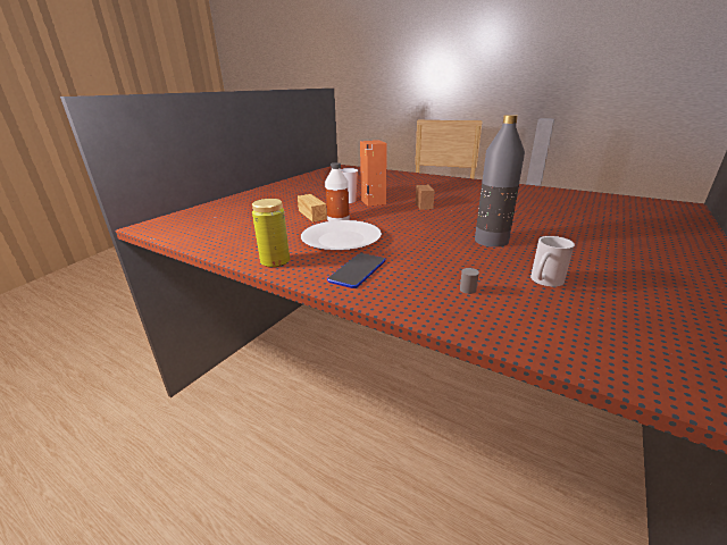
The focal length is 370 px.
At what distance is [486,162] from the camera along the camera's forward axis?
0.883 m

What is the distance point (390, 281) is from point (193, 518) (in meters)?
0.887

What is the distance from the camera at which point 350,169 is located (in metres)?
1.319

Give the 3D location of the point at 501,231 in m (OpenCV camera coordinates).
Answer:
(0.350, -0.105, 0.925)

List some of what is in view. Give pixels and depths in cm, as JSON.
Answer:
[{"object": "block", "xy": [424, 196], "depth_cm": 121.6}, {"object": "mug", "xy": [552, 260], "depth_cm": 73.6}, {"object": "plate", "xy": [341, 235], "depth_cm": 102.6}, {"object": "bottle", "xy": [500, 185], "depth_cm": 87.4}]

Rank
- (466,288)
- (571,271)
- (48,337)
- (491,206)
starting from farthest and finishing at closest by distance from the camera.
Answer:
1. (48,337)
2. (491,206)
3. (571,271)
4. (466,288)

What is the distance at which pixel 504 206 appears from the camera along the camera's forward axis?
2.936 feet

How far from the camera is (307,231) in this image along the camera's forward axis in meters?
1.025

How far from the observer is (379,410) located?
1.348 meters

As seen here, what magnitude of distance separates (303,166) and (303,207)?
648 millimetres

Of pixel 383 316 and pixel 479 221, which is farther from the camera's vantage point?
pixel 479 221

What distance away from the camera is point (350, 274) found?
2.651ft

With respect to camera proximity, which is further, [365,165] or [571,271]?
[365,165]

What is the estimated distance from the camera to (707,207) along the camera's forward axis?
47.37 inches

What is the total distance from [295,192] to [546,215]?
0.917 m

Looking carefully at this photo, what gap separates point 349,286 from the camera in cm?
76.7

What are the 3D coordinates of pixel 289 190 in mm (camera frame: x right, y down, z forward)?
(-305, -338, 1498)

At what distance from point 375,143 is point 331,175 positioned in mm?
219
